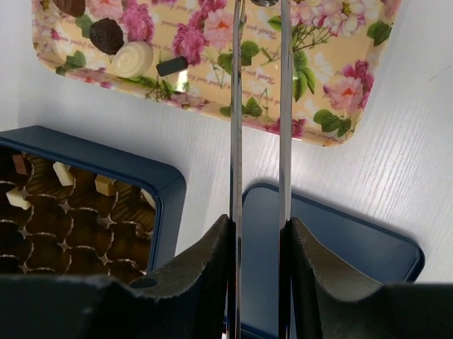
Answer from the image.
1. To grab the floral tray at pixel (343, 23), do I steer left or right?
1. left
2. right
2
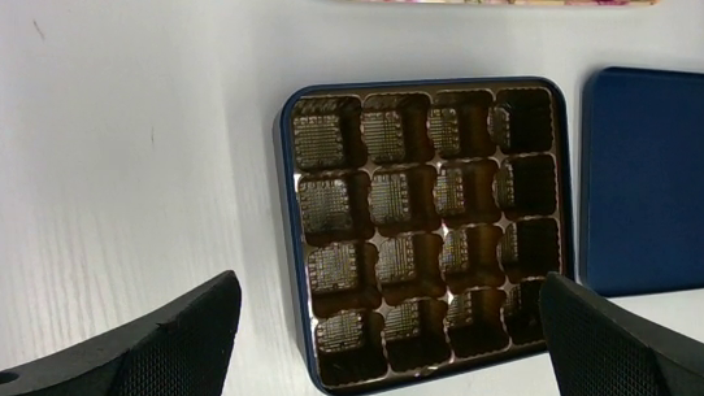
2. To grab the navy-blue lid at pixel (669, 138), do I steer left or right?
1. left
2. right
2
